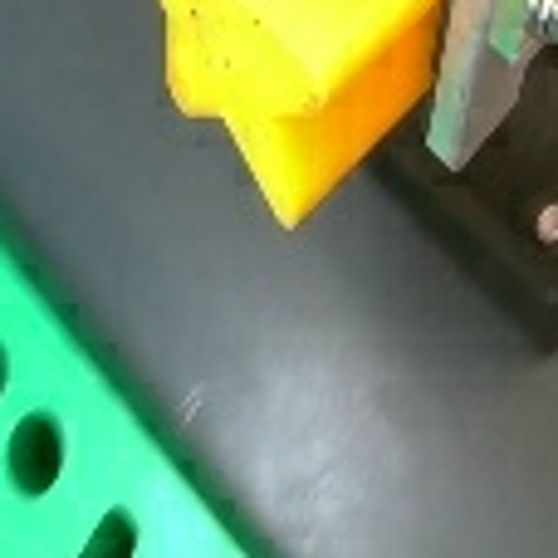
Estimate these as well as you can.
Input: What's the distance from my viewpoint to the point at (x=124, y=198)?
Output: 33.9 centimeters
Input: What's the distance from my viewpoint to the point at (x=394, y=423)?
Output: 30.5 centimeters
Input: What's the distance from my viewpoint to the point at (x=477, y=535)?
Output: 29.4 centimeters
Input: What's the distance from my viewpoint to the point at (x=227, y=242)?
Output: 32.8 centimeters
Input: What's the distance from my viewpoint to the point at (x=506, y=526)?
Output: 29.3 centimeters
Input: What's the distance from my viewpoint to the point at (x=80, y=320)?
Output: 32.4 centimeters
